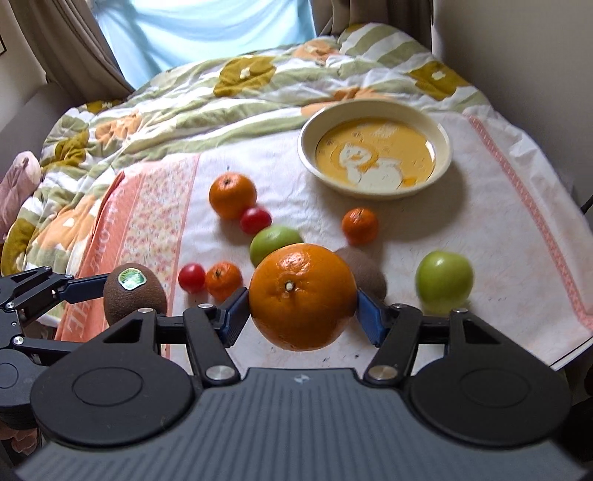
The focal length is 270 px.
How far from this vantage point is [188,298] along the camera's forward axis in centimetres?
27.5

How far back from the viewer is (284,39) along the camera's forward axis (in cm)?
123.9

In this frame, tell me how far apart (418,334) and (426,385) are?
0.029 meters

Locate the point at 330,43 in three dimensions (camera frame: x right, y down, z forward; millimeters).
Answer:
(135, -811, 1022)

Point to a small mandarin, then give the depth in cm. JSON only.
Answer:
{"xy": [360, 225], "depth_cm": 26.1}

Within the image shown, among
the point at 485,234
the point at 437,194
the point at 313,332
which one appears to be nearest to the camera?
the point at 313,332

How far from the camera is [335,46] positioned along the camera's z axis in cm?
101.9

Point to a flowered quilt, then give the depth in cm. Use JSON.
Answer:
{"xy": [167, 111], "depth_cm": 88.8}

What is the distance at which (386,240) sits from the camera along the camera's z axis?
0.275 metres

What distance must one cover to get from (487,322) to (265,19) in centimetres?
155.3

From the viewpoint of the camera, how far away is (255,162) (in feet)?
1.246

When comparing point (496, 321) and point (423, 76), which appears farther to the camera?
point (423, 76)

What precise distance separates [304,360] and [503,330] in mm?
192

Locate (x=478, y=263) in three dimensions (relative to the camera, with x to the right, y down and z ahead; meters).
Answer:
(0.183, 0.037, 0.239)

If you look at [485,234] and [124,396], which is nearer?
[124,396]

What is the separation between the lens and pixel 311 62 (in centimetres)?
82.6

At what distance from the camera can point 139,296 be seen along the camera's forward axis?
150 millimetres

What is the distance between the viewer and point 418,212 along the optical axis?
0.288 metres

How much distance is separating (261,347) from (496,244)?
0.872ft
